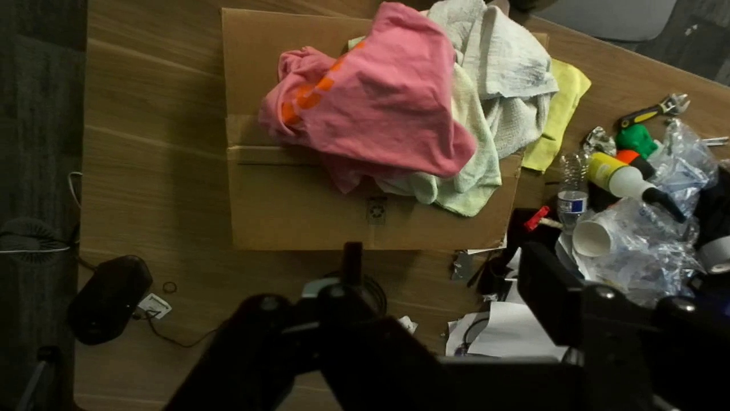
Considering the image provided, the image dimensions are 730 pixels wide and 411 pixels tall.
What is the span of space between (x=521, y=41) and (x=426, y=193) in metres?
0.24

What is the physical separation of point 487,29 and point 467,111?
0.340 ft

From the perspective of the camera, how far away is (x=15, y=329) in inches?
69.33

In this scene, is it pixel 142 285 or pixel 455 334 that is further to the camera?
pixel 455 334

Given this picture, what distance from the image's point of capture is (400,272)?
105.0cm

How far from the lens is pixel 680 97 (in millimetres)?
941

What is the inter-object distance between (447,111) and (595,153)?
25.52 inches

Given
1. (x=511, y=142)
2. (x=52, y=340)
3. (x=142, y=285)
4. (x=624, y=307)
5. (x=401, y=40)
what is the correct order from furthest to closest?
(x=52, y=340) → (x=142, y=285) → (x=511, y=142) → (x=401, y=40) → (x=624, y=307)

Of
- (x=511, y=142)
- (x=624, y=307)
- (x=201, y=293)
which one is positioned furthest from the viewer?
(x=201, y=293)

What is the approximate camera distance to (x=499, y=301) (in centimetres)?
108.4

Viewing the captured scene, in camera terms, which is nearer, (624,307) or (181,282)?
(624,307)

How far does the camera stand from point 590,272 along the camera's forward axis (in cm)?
100.6

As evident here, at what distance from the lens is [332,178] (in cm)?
62.6

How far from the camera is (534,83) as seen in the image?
1.888ft

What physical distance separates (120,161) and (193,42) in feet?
0.94

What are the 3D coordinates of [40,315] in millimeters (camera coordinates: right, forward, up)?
(-1363, 1751, -450)

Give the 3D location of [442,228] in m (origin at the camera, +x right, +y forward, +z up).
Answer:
(0.127, 0.705, -0.034)

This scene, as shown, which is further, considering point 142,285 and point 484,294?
point 484,294

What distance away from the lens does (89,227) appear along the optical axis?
0.90m

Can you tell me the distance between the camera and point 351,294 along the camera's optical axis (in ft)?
0.40

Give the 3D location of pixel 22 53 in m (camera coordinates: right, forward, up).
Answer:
(-1.118, 1.361, 0.500)

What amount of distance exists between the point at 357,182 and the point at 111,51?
0.54 meters

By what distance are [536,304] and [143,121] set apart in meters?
0.86
